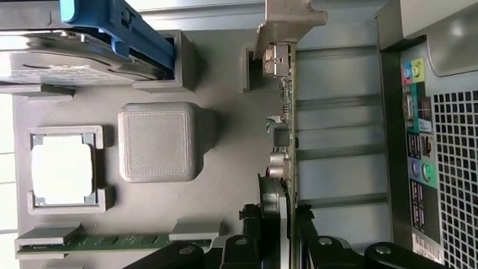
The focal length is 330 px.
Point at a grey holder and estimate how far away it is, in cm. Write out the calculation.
Pixel: (164, 137)
Edges: (165, 103), (168, 181)
Size in pixels = sqrt((168 - 165)**2 + (181 - 103)**2) = 78 px
True size ~ 2.8 cm
Depth = focal length * true size / size in pixels = 330 * 2.8 / 78 = 11.8 cm
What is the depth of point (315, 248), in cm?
10.5
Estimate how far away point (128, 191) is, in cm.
25.8
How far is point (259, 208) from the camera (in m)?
0.149
